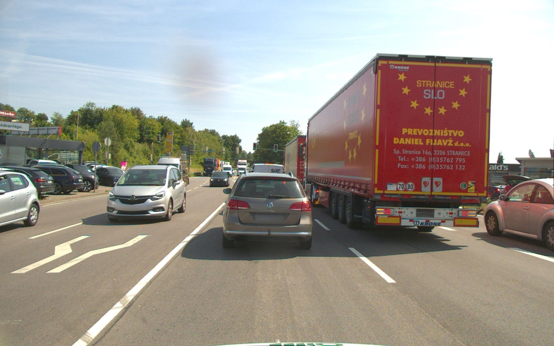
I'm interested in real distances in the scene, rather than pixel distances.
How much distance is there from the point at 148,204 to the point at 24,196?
327 cm

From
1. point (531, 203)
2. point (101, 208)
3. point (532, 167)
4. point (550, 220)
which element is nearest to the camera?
point (550, 220)

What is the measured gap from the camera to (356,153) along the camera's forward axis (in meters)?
12.2

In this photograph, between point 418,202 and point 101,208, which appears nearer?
point 418,202

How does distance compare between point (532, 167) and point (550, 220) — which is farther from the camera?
point (532, 167)

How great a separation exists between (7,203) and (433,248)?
32.7 ft

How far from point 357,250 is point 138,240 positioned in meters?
4.67

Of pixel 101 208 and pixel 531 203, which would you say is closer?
pixel 531 203

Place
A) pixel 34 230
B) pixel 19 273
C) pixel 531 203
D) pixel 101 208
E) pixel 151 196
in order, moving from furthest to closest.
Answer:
pixel 101 208
pixel 151 196
pixel 34 230
pixel 531 203
pixel 19 273

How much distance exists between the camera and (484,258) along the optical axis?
8.56 metres

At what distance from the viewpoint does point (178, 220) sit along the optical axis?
14012mm

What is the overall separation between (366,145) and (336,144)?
415 cm

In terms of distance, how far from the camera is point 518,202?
1134 cm

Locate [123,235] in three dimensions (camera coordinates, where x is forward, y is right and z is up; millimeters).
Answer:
(10954, -3719, -1455)

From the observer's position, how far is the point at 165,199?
46.1 ft

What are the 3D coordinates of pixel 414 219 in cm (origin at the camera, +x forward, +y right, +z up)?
(1033, 296, -103)

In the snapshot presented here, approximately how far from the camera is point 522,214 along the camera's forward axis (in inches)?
437

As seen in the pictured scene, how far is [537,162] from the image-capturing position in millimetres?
36764

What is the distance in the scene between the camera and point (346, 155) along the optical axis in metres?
13.4

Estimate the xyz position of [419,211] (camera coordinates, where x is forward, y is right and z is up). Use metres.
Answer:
(10.49, 3.11, -0.89)

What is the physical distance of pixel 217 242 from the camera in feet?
31.5

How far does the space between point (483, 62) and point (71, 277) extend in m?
9.00

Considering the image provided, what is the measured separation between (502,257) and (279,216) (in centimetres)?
425
